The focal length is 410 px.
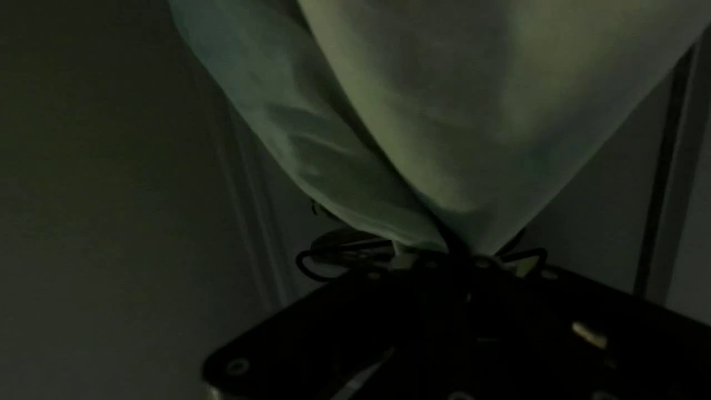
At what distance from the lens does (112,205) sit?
602 millimetres

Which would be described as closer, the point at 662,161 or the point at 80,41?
the point at 662,161

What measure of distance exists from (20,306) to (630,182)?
780mm

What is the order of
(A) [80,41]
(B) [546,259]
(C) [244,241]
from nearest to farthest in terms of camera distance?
(A) [80,41], (B) [546,259], (C) [244,241]

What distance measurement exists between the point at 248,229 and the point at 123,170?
27.9cm

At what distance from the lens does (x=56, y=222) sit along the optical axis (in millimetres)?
544

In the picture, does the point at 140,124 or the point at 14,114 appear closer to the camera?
the point at 14,114

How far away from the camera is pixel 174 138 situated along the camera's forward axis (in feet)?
2.240

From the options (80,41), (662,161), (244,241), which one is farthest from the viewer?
(244,241)

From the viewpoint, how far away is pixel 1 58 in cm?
48.6

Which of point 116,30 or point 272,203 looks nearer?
point 116,30

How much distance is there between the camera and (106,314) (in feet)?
1.990

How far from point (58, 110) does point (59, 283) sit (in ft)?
0.756

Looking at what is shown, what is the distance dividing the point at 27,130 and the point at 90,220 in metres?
0.138

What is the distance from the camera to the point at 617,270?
1.873ft

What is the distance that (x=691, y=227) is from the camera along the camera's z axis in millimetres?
459

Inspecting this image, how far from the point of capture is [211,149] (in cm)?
74.6

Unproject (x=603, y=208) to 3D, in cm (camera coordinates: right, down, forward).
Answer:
(33.4, 0.8, 55.5)

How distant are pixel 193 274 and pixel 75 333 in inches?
7.69

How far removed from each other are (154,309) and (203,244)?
0.134m

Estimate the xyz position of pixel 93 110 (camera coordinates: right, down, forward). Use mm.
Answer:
(-372, -128, 573)

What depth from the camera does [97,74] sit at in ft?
1.891

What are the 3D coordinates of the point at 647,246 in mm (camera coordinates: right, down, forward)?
(366, 56, 515)
